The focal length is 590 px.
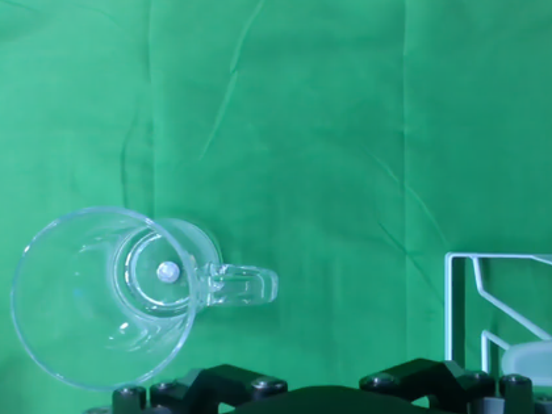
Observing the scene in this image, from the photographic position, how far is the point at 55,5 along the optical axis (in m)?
0.430

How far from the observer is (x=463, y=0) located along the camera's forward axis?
403mm

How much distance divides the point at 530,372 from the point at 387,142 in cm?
20.3

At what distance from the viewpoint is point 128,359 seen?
0.416 metres

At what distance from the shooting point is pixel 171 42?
0.425m

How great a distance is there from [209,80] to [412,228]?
176mm

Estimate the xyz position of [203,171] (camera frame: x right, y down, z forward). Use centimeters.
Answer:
(-5.1, -2.5, 42.5)

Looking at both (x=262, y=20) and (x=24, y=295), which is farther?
(x=262, y=20)

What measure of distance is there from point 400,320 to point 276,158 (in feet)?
0.473

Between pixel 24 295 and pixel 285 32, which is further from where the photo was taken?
pixel 285 32

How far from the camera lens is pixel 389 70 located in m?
0.411

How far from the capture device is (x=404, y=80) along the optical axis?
41.1 cm

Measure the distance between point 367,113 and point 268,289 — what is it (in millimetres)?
141

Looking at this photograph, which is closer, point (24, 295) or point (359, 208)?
point (24, 295)

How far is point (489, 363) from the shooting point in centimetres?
40.7

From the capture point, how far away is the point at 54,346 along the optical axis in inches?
13.04

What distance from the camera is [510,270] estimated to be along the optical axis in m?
0.407

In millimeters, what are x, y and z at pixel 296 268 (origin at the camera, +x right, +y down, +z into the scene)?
(14, 44, 421)

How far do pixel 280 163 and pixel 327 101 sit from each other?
0.055 m

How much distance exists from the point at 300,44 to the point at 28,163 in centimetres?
20.8

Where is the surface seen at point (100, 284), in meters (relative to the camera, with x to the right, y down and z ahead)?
(-0.122, 0.054, 0.432)
